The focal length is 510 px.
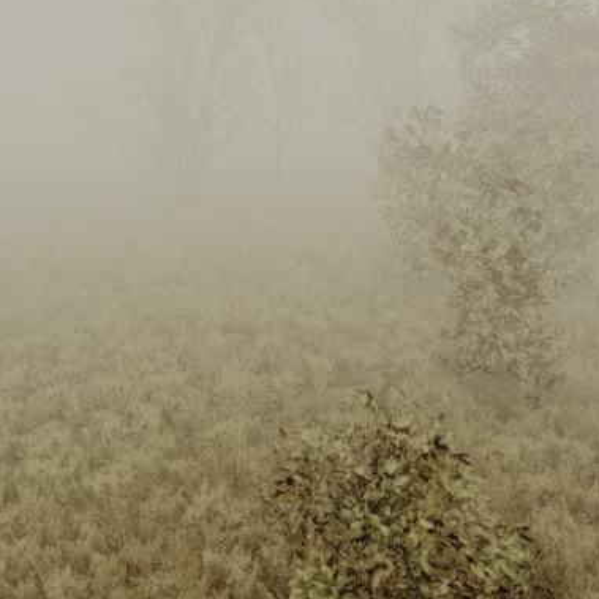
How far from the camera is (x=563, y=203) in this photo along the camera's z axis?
35.5 feet

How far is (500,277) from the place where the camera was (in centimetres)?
690

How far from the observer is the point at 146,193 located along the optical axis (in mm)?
23491

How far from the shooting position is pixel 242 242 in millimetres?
15585

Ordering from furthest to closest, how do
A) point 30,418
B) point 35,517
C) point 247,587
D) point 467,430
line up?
1. point 30,418
2. point 467,430
3. point 35,517
4. point 247,587

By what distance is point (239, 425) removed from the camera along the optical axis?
22.8 ft

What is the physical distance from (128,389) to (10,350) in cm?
264

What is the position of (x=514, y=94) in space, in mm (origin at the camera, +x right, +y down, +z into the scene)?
(5469, -5344, 13079)

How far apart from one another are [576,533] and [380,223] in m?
12.3

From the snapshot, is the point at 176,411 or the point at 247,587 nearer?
the point at 247,587

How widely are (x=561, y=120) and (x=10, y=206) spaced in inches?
857

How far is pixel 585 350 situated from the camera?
9425mm

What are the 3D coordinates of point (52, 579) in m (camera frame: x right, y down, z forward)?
(-2.57, 2.85, 5.34)

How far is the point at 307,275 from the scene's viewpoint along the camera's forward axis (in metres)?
12.1

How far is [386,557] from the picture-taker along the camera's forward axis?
3.80 metres

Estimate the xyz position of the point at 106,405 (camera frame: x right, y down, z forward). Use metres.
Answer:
(-3.12, 1.66, 8.08)

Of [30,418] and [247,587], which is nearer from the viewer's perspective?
[247,587]

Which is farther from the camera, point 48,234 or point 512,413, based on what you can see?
point 48,234

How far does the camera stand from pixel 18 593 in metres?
5.02

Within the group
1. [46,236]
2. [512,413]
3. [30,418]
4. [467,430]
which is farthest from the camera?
[46,236]

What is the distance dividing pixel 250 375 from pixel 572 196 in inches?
339

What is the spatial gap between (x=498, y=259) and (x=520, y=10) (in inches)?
348
